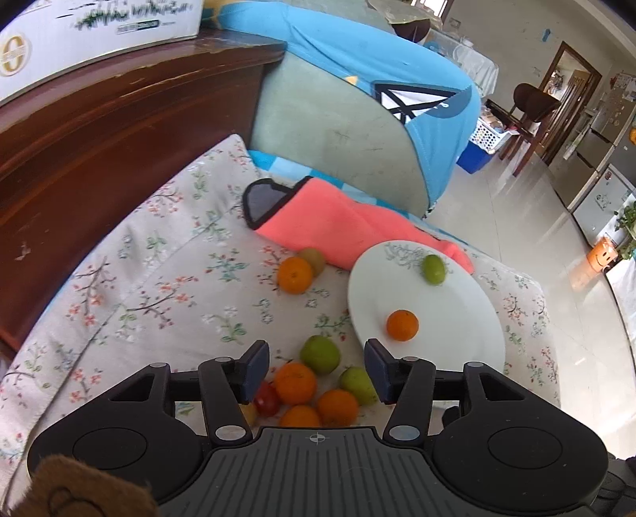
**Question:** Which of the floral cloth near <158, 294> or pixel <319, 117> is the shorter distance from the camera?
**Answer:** That's the floral cloth near <158, 294>.

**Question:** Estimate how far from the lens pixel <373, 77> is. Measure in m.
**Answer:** 0.328 meters from the camera.

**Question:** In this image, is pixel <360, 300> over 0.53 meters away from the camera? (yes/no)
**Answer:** no

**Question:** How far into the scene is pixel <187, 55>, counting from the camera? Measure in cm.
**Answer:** Depth: 18.7 centimeters.

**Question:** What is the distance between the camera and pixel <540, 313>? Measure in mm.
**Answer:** Estimated at 385 millimeters.

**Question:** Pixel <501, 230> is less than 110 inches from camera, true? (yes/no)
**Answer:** yes

